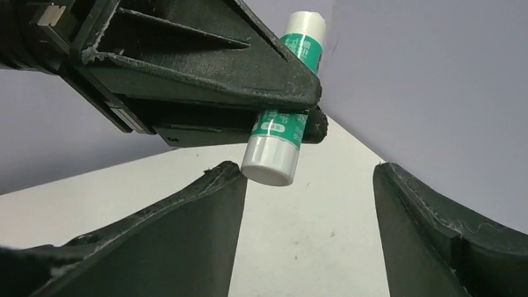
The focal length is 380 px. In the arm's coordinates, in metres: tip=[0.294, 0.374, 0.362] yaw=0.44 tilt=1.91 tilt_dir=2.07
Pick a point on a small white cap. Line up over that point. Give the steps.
Small white cap: pixel (271, 156)
Going straight down, the gripper lands at: (308, 171)
Error right in the image ≈ -0.015 m
Error up in the image ≈ -0.013 m (measured in the arm's xy plane; from this camera angle, the point appears above the landing spot)
Image right, in the arm's axes = (cos(yaw), sin(yaw)) = (cos(0.44), sin(0.44)) = (0.905, 0.426)
Image up, in the arm's axes = (-sin(yaw), cos(yaw)) = (-0.426, 0.905)
Move = error right · image right + error up · image up = -0.015 · (0.905, 0.426) + (-0.013) · (-0.426, 0.905) = (-0.008, -0.018) m
Target = tip + move = (0.294, 0.374) + (-0.008, -0.018) = (0.286, 0.356) m
Distance to move = √((-0.008)² + (-0.018)²) = 0.01970 m
Lined up already (within 0.02 m)? 0.01970 < 0.02, so yes
